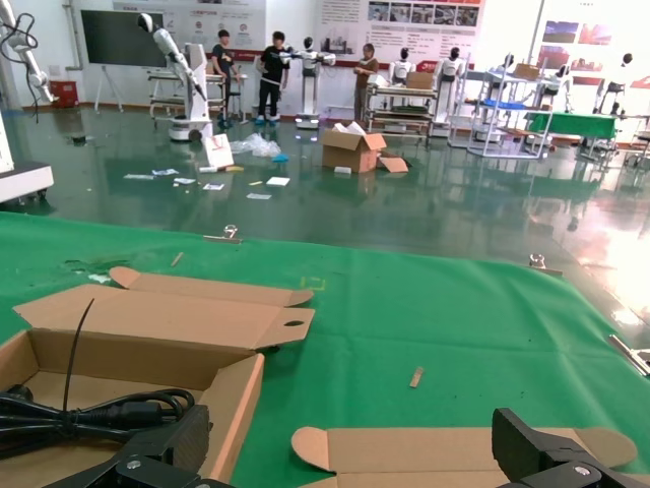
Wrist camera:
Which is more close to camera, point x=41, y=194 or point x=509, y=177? point x=41, y=194
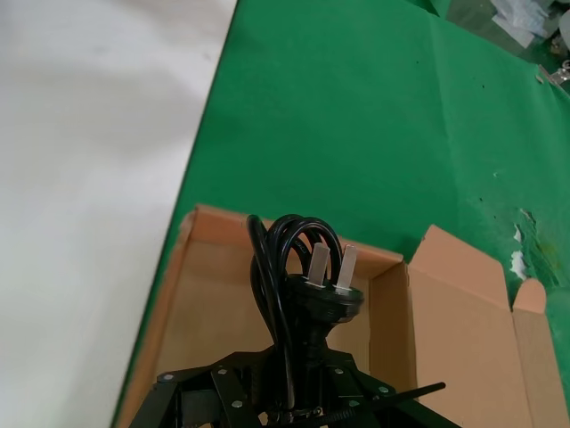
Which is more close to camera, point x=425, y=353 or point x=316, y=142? point x=425, y=353
